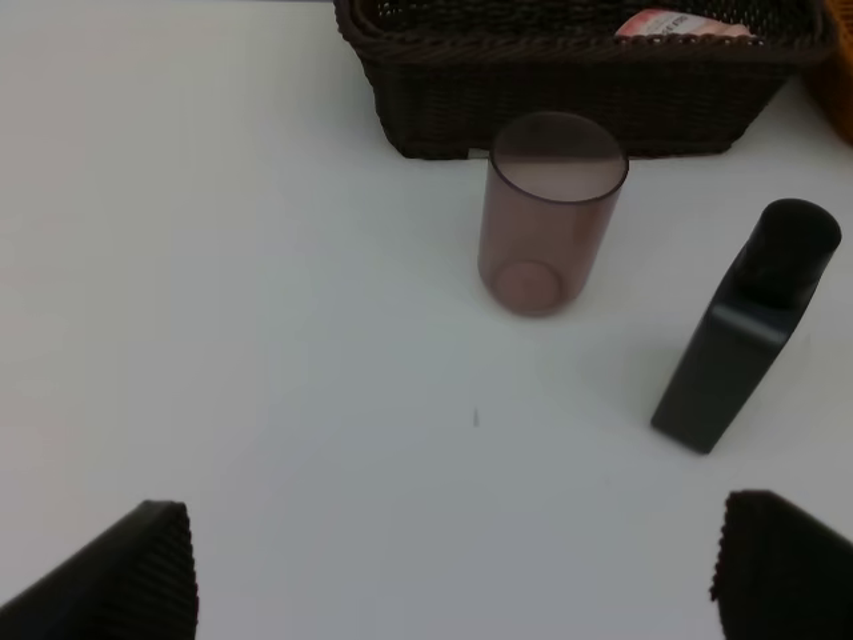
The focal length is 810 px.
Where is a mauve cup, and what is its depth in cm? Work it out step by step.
Location: (557, 170)
Edges: (503, 305), (576, 116)
Apparent size = sqrt((576 - 503)^2 + (305 - 116)^2) = 203 px
Physical size: about 11.0 cm
Distance = focal length * physical size / apparent size = 810 * 11.0 / 203 = 43.9 cm
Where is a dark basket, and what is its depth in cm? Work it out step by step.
Location: (455, 67)
Edges: (368, 79), (785, 79)
Apparent size = 785 - 368 = 417 px
Physical size: about 24.2 cm
Distance = focal length * physical size / apparent size = 810 * 24.2 / 417 = 47.0 cm
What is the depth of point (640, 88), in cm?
47.2
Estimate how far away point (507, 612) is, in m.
0.360
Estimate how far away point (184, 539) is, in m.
0.115
